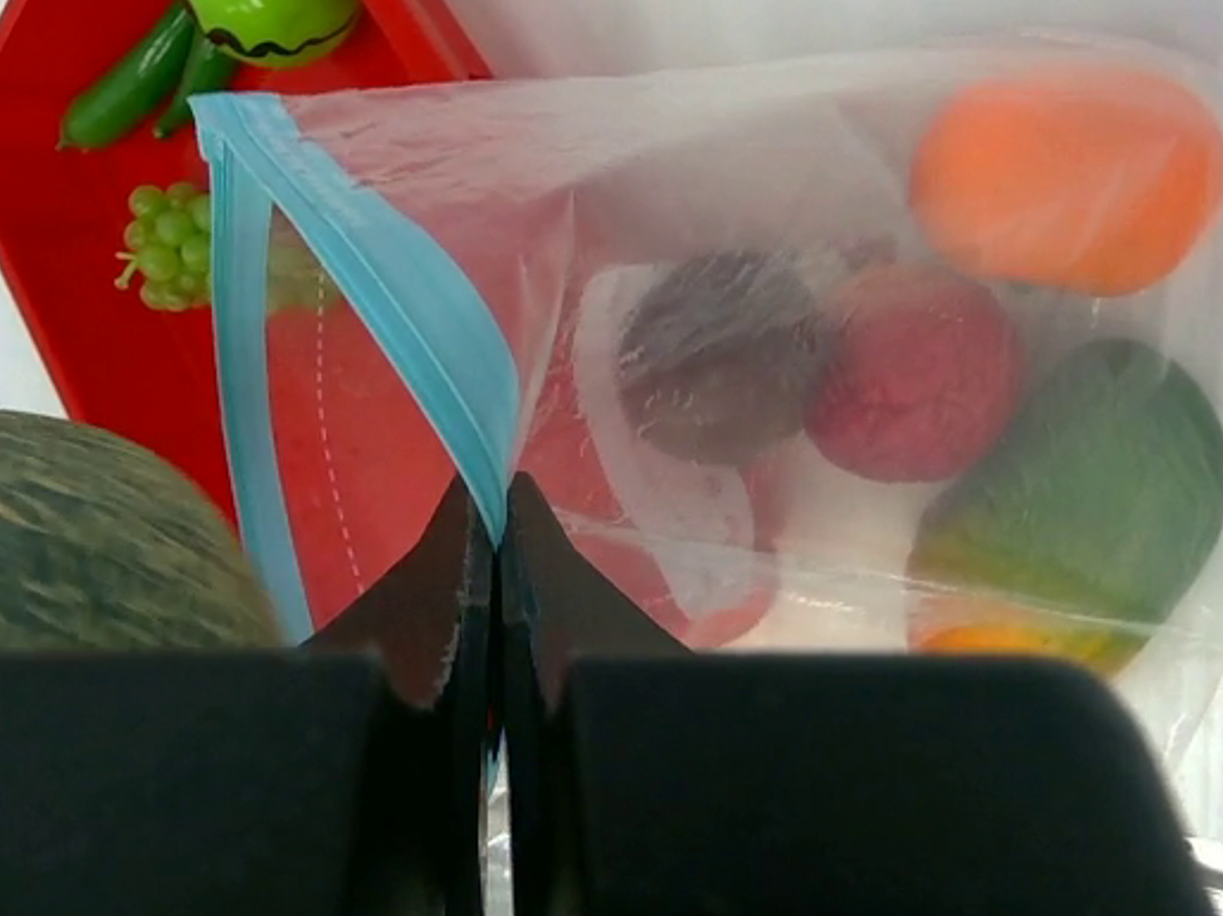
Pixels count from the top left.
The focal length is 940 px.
Tell me whether the purple fruit seen at (724, 350) is left or right of the red fruit seen at (914, 374) in the image.
=> left
Quick check: is the purple fruit seen at (724, 350) less than 4.6cm wide? (yes/no)
=> No.
In terms of the image's left and right, which way does the purple fruit seen at (724, 350) go to reach the mango?
=> right
